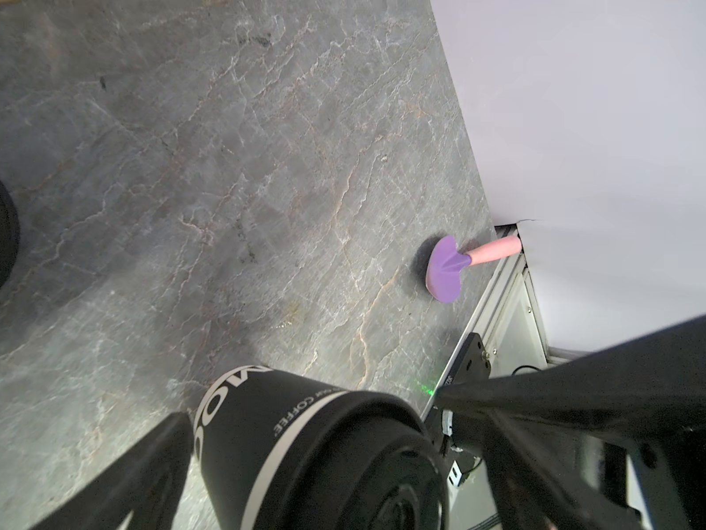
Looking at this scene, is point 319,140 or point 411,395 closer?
point 319,140

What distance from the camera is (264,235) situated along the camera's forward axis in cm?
20.5

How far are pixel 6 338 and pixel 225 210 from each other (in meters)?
0.114

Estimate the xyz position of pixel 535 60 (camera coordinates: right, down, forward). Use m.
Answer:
(0.209, -0.221, 0.358)

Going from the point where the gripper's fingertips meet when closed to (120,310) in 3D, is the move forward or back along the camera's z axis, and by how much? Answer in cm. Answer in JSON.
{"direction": "forward", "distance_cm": 5.2}

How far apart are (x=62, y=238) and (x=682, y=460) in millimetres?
255

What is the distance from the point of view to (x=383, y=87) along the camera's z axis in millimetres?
296

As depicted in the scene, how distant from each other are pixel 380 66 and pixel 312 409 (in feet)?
0.989

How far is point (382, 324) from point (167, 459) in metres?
0.224

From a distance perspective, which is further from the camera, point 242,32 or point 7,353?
point 242,32

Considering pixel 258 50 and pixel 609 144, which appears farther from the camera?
pixel 609 144

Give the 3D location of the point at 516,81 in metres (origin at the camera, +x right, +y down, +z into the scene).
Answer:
(0.197, -0.208, 0.375)

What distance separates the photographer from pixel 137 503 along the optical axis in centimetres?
7.0

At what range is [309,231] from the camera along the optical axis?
23.1cm

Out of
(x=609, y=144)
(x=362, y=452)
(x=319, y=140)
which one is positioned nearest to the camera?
(x=362, y=452)

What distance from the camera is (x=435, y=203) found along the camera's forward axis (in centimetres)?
35.8

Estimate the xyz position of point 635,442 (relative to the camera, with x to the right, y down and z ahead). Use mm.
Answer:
(102, 60, 117)

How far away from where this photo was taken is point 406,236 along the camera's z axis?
31.8cm

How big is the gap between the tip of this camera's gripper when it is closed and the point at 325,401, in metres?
0.012

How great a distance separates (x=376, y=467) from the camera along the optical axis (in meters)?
0.089

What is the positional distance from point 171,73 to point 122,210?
0.080 meters

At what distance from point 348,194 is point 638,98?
341mm

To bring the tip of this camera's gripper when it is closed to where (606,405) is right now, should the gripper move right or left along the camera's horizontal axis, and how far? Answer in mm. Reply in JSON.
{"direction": "right", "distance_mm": 76}

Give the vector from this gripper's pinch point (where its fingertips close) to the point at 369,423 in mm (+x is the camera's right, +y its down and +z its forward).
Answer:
(13, -1, 6)

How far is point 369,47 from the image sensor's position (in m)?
0.282

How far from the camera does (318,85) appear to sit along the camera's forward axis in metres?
0.239

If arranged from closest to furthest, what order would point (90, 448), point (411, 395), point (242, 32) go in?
point (90, 448) → point (242, 32) → point (411, 395)
